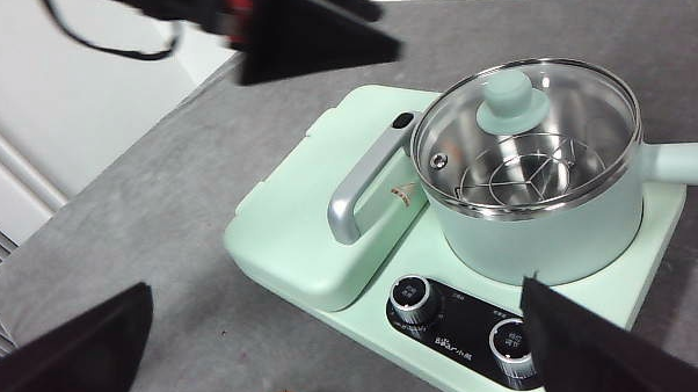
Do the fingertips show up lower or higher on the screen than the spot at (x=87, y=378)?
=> Higher
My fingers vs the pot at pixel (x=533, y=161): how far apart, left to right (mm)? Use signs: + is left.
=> -141
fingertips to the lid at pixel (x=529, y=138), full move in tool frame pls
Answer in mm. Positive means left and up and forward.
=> -137, -40, 252
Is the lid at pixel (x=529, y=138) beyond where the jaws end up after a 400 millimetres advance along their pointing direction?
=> No
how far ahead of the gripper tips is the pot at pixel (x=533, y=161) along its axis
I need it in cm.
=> 24.8
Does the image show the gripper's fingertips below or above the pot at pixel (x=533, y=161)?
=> Below
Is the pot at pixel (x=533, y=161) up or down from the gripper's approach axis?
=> down
